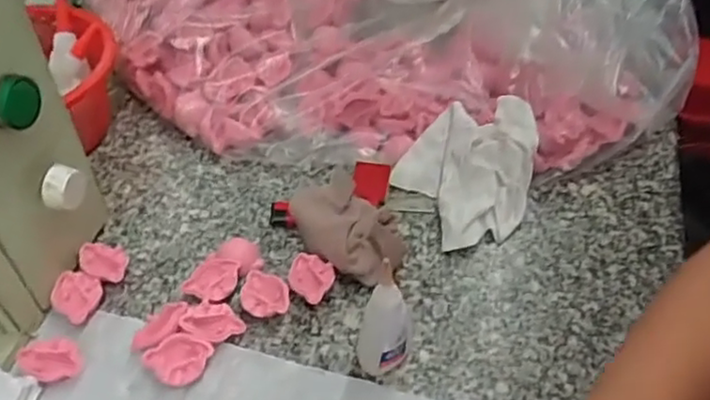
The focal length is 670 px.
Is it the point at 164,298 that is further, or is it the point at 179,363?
the point at 164,298

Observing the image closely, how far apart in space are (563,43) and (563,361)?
227 mm

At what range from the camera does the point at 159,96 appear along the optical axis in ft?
1.743

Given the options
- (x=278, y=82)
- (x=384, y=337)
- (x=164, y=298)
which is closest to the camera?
(x=384, y=337)

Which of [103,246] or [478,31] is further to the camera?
[478,31]

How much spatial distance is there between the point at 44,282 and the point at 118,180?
0.116 m

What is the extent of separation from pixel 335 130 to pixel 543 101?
16.2 centimetres

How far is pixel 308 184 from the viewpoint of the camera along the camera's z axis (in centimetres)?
50.0

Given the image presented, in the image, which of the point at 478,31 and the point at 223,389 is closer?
the point at 223,389

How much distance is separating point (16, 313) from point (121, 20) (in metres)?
0.290

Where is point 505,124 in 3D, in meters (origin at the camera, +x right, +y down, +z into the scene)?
(0.106, -0.053, 0.472)

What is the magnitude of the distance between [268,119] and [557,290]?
24.2 centimetres

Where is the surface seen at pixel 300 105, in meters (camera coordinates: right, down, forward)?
(-0.042, -0.073, 0.516)

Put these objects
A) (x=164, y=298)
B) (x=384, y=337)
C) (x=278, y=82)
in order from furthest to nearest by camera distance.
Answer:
(x=278, y=82) > (x=164, y=298) > (x=384, y=337)

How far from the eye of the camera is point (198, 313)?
0.401 metres

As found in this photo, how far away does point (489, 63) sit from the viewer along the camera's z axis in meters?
0.549

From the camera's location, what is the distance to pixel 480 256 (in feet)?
1.486

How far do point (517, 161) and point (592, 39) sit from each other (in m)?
0.121

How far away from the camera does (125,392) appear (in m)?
0.381

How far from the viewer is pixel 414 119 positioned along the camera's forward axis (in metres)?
0.518

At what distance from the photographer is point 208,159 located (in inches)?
20.23

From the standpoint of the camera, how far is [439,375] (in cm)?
39.2

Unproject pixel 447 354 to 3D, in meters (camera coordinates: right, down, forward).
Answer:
(0.056, 0.093, 0.402)
